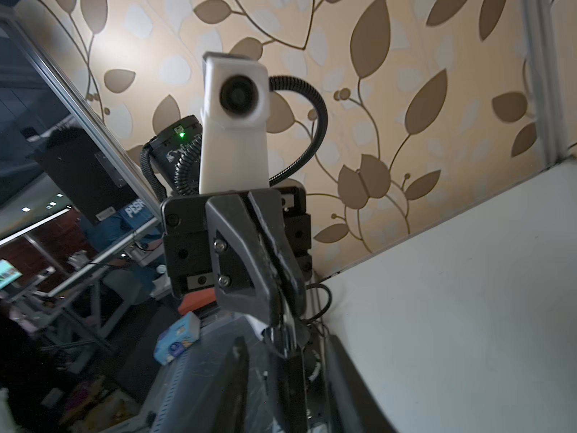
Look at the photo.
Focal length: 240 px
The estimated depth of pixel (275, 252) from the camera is 4.5 in.
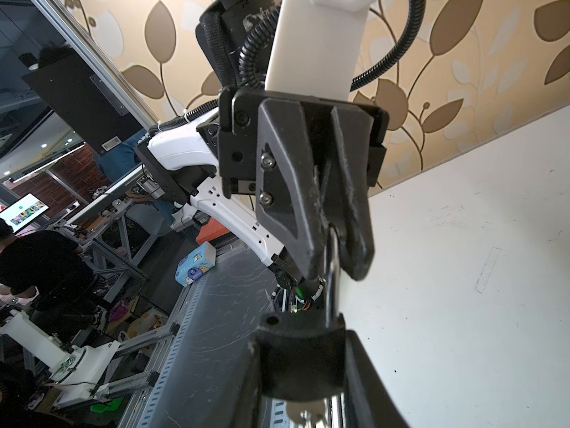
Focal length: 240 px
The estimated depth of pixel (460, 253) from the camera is 16.8 in.
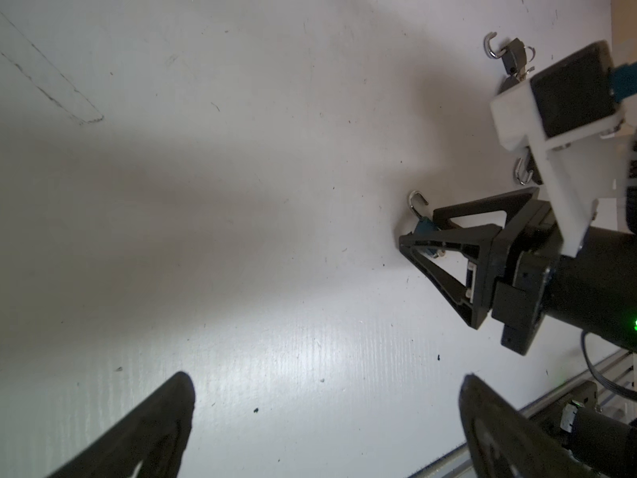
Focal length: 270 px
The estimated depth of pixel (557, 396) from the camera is 13.9 in.
